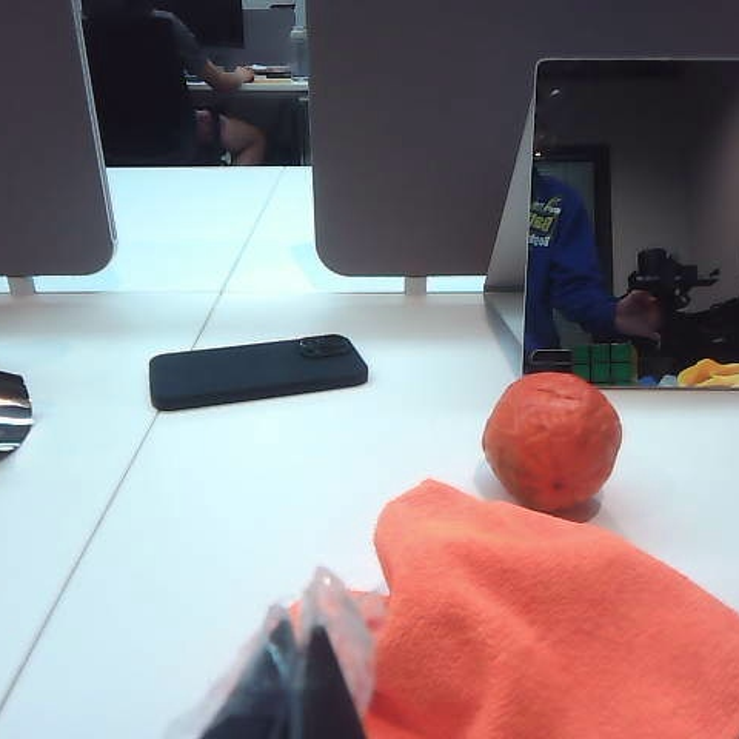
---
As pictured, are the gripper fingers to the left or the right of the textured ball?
left
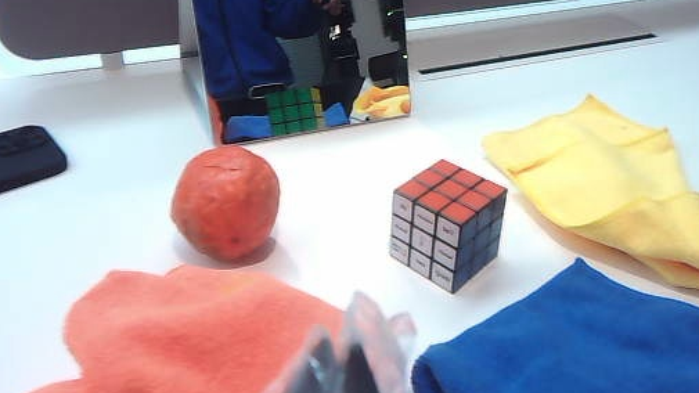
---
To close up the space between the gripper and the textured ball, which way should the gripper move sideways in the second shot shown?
left
